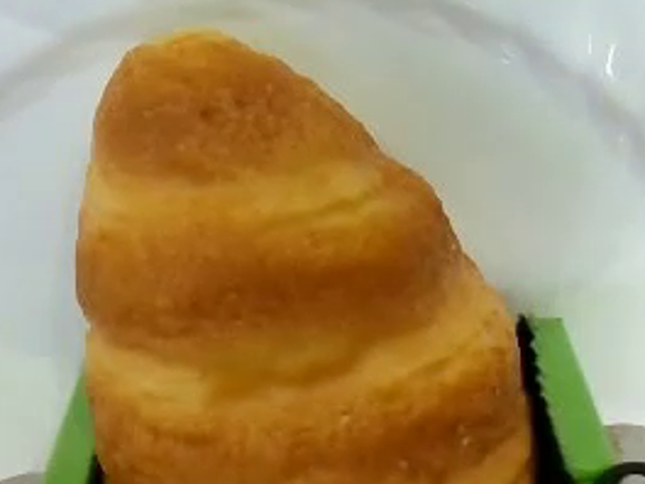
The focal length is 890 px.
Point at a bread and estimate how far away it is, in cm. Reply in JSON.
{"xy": [309, 404], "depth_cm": 9.8}
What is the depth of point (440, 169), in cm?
12.8
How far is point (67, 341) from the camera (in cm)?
14.2
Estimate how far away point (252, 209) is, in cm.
9.8
